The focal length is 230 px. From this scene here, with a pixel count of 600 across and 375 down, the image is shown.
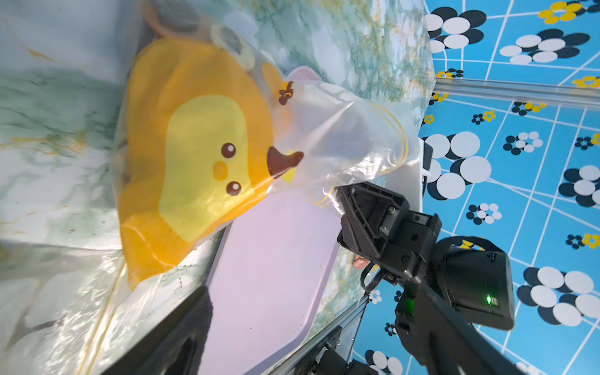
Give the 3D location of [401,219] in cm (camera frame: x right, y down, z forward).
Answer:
(10.2, 2.9, 22.5)

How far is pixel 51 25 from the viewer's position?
0.355 feet

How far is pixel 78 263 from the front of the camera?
0.485 ft

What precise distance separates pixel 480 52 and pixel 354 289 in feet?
2.30

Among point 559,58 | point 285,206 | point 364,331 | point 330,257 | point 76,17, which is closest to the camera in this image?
point 76,17

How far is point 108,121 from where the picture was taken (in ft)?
0.45

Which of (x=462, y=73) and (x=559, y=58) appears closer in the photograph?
(x=559, y=58)

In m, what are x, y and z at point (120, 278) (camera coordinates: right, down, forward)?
(-0.126, 0.059, 0.169)

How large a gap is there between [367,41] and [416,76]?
0.983 feet

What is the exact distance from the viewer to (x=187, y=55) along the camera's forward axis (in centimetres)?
11.7

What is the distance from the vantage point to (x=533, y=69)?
553 mm

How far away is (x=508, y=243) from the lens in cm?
62.3

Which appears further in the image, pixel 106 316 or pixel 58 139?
pixel 106 316

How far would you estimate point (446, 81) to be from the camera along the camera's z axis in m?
0.72

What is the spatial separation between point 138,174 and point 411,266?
0.21 m

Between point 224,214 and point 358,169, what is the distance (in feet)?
0.30

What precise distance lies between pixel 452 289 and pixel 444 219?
559 millimetres

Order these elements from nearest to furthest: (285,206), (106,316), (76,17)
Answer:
(76,17) < (106,316) < (285,206)

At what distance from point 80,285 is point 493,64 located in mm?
884

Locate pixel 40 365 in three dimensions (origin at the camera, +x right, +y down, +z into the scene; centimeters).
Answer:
(-15.4, 9.8, 14.8)

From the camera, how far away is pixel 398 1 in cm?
35.4

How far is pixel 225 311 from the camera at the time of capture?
0.27m

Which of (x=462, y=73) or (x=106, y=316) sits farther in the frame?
(x=462, y=73)
